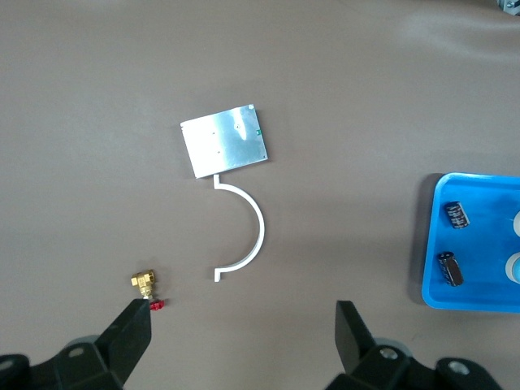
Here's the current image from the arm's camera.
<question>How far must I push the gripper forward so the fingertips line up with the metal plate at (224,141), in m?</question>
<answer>Roughly 0.393 m.</answer>
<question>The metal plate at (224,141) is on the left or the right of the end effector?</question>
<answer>Pretty sure it's left.</answer>
